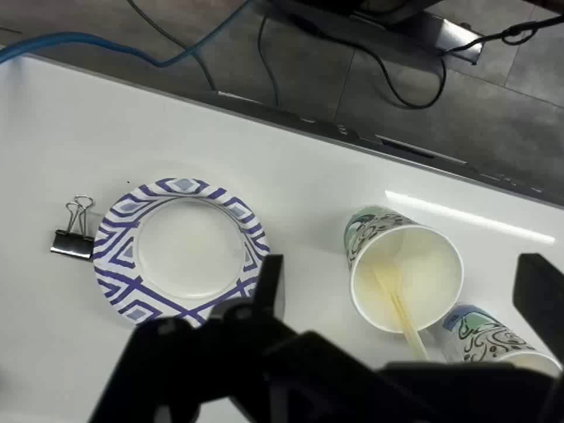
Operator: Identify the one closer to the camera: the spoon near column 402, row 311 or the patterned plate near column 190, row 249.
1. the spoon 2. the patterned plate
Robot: 1
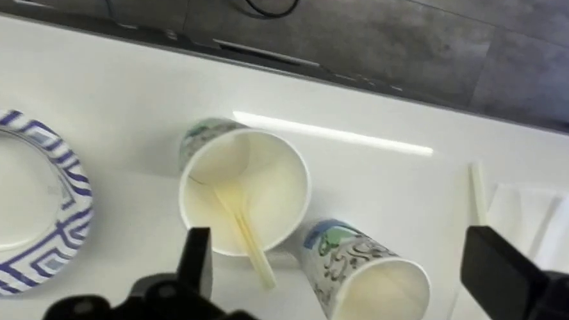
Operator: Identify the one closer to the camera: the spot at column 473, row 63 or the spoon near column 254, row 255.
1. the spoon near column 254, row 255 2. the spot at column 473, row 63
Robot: 1
